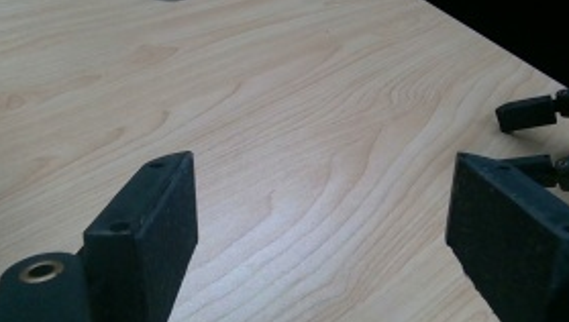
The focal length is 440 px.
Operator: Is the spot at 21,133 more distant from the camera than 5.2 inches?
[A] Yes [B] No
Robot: [A] Yes
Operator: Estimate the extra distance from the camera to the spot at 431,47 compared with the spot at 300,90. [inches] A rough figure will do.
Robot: 3 inches
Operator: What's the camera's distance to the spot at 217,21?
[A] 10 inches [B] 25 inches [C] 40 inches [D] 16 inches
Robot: [D] 16 inches
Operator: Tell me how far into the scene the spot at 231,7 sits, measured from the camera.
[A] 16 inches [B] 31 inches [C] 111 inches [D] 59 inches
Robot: [A] 16 inches
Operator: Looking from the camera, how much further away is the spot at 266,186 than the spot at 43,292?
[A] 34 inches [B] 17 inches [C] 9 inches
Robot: [C] 9 inches
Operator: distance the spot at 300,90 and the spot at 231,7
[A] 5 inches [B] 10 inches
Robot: [A] 5 inches
